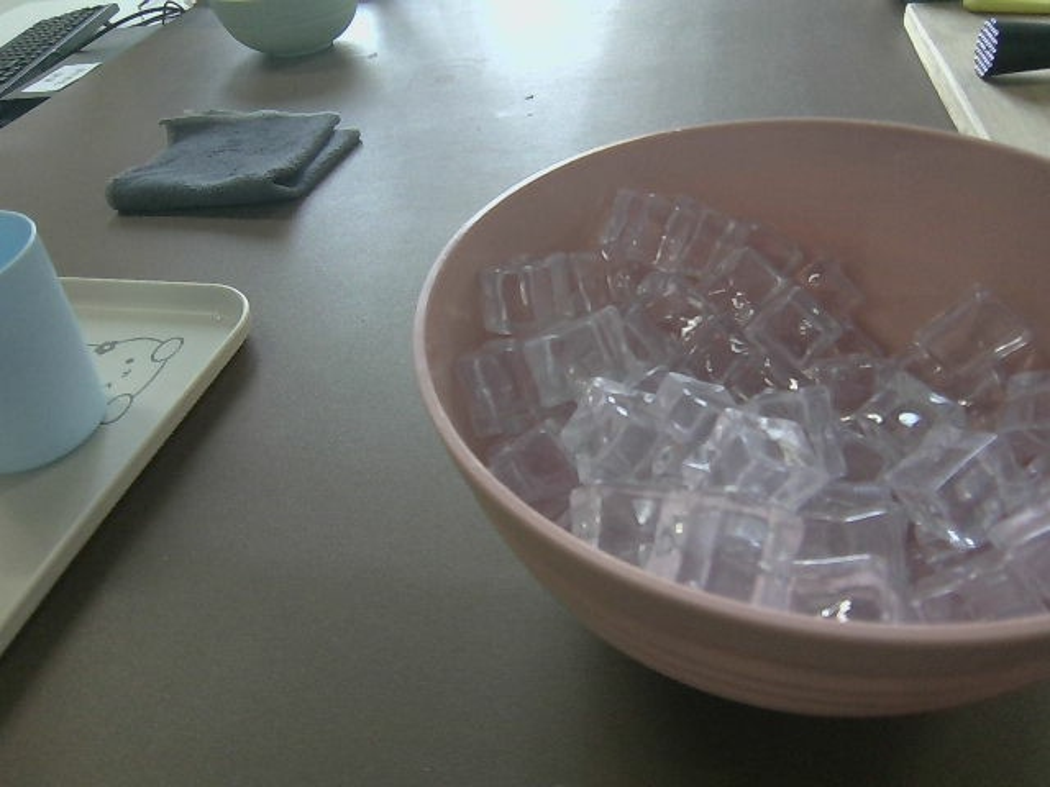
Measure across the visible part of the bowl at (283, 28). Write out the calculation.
Real size ≈ 10.0 cm
Opposite edges: (227, 28), (345, 28)
Size in pixels = 345 − 227 = 118 px
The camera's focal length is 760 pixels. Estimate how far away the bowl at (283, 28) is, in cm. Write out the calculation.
Distance = focal length × real size / size in pixels = 760 × 10.0 / 118 = 64.4 cm
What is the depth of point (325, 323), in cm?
37.0
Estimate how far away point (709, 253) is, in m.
0.263
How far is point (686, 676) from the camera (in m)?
0.163
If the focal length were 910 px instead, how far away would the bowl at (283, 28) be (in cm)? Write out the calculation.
Distance = focal length × real size / size in pixels = 910 × 10.0 / 118 = 77.1 cm
